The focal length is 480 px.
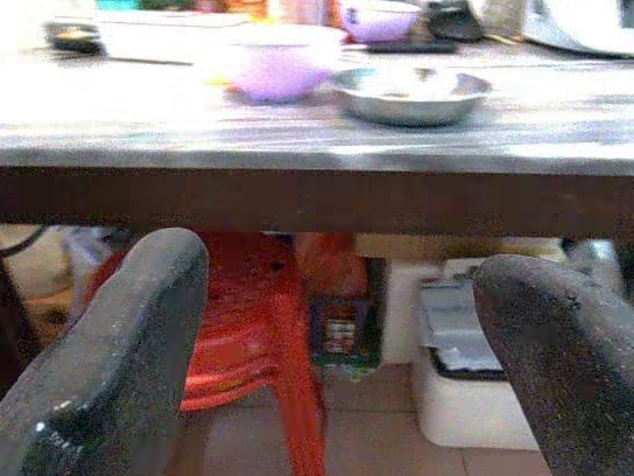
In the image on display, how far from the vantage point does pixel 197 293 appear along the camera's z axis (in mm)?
95

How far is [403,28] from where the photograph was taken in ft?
2.561

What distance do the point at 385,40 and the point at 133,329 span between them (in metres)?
0.807

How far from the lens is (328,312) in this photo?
104.8 centimetres

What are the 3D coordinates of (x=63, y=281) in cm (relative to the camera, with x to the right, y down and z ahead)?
(-55.7, 9.6, 104.0)

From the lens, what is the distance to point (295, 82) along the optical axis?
450 millimetres

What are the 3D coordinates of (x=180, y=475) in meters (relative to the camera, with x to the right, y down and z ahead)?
(-0.253, 0.439, 0.879)

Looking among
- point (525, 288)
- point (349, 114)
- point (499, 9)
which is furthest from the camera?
point (499, 9)

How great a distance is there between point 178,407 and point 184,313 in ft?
0.057

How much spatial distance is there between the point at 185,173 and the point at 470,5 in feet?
2.304

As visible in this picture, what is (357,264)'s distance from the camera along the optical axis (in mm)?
1010

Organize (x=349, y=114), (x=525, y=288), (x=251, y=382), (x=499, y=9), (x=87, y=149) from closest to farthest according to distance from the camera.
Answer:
(x=525, y=288)
(x=87, y=149)
(x=349, y=114)
(x=251, y=382)
(x=499, y=9)

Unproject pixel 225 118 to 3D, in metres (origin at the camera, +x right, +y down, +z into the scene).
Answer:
(-0.083, -0.109, 0.428)

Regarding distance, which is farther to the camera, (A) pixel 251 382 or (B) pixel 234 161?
(A) pixel 251 382

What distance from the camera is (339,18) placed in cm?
84.6

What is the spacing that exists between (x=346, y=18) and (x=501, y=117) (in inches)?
17.57

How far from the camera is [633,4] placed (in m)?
0.672

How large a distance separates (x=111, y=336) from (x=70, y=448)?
0.014 metres

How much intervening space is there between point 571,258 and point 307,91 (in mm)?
752

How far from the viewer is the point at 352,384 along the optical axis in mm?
1077

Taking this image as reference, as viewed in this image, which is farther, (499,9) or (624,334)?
(499,9)

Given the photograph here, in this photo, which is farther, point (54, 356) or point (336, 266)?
point (336, 266)

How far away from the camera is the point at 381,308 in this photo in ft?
3.414
